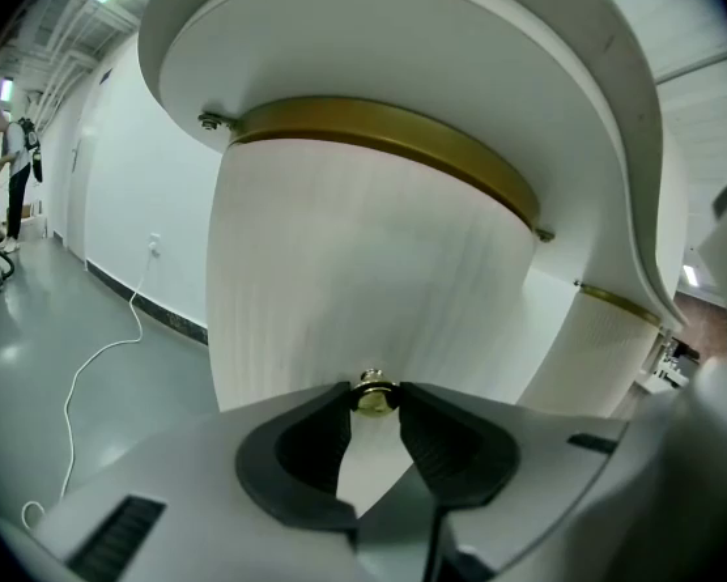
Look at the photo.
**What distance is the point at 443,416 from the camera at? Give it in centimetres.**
6.3 cm.

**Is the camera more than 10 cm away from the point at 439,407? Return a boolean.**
False

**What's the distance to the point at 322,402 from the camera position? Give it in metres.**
0.077 m.

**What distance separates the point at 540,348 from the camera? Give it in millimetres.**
463 mm.

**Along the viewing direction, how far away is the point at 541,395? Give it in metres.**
0.412 m.

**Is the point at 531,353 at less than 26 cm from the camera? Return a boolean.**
False

